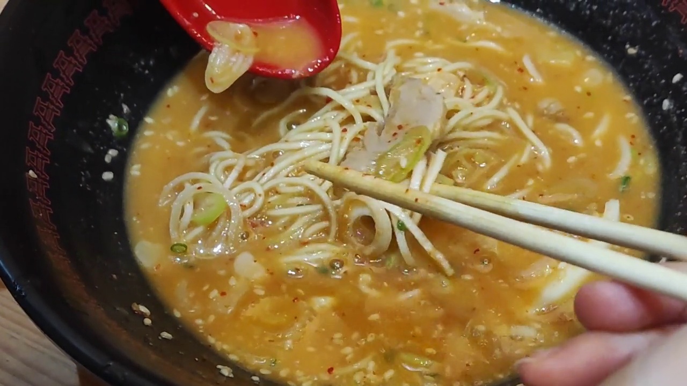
lens-to-chopped scallion at (404, 154) distance (metres): 0.254
dist the spot at (651, 19) to the chopped scallion at (404, 154) (metres): 0.095
distance from camera to the white onion piece at (228, 54) (metres): 0.270
the spot at (622, 194) distance to camera (metres): 0.262
the spot at (338, 112) observed depth (metres): 0.279
the spot at (651, 19) depth from viewpoint (metres): 0.286
range to the spot at (272, 127) (metres): 0.281
